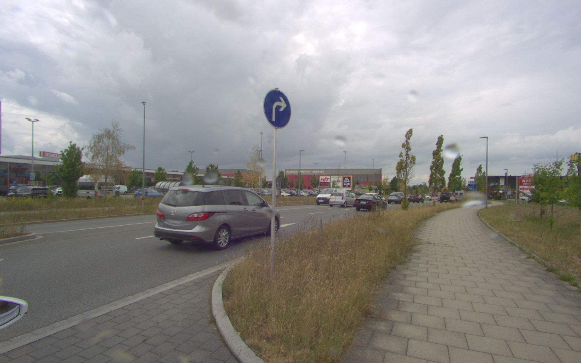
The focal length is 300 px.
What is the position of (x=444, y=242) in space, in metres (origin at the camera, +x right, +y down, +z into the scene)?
(4.53, 1.56, 8.77)

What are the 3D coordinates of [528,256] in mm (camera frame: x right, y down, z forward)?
(5427, 1520, 6790)

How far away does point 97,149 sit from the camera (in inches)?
882

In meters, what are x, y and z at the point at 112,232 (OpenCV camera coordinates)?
(-5.77, 1.41, 9.59)

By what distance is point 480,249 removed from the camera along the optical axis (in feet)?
25.0

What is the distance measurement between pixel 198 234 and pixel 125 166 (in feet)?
65.4

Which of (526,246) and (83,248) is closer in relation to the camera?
(83,248)

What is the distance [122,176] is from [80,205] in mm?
7632

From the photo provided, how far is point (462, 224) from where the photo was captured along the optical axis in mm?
13923

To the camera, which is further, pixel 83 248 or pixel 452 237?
pixel 452 237

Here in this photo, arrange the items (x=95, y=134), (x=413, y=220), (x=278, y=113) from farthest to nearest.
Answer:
(x=95, y=134)
(x=413, y=220)
(x=278, y=113)

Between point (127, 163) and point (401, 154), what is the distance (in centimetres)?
2089

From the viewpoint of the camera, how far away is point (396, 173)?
20.5 meters

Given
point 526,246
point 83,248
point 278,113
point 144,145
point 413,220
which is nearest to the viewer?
point 278,113

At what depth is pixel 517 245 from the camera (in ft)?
26.0

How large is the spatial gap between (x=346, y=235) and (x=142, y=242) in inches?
235

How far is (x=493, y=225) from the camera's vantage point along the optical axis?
13.0 m

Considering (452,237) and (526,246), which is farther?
(452,237)

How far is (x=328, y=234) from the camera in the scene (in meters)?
9.07

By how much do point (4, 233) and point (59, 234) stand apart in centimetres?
124

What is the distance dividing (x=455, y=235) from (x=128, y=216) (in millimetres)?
15191

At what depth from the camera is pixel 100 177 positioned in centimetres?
2203

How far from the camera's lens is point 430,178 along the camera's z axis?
3047cm
